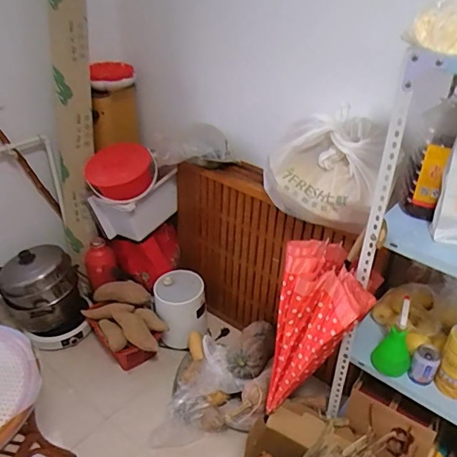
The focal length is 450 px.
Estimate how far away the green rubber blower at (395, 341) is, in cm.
116.6
